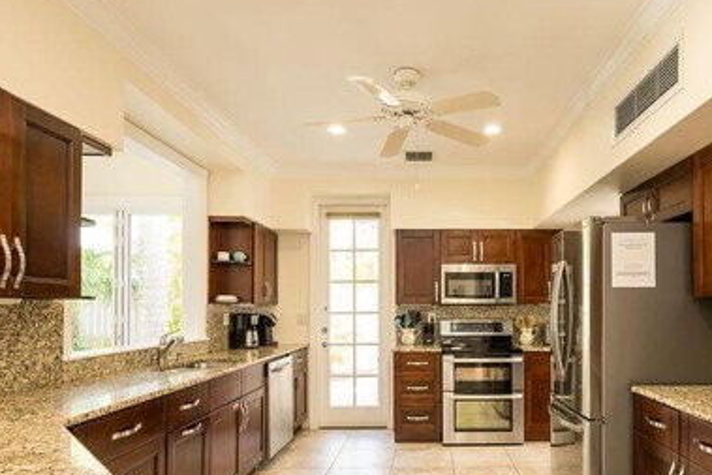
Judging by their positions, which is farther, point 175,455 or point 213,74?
point 213,74

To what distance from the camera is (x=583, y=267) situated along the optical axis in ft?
8.88

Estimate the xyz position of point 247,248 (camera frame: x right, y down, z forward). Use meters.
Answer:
(-0.92, 0.13, 4.75)

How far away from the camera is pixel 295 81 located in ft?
11.4

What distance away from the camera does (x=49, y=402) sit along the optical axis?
2.24 m

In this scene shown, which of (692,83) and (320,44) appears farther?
(320,44)

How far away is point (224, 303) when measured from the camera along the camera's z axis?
4.53 meters

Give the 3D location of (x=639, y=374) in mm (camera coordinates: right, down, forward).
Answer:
(1492, 717, 2446)

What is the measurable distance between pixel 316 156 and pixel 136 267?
6.84 feet

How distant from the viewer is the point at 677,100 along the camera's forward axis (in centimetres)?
212

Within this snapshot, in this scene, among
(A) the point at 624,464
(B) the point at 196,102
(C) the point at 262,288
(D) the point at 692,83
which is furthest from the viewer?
(C) the point at 262,288

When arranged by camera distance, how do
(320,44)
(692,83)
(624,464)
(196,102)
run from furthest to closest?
(196,102), (320,44), (624,464), (692,83)

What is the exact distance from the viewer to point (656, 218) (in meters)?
2.93

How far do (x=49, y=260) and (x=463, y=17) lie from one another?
7.04ft

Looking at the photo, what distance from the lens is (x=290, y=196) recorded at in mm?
5491

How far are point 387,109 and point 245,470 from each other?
2.59m

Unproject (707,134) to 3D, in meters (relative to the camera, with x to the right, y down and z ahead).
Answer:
(1.65, -0.48, 2.26)

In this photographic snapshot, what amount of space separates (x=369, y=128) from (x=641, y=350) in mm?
2661

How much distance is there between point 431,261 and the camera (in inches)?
204

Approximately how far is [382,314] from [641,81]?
11.5ft

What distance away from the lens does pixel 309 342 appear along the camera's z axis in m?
5.44

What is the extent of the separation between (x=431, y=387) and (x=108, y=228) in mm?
3476

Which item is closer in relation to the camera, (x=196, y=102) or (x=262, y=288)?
(x=196, y=102)
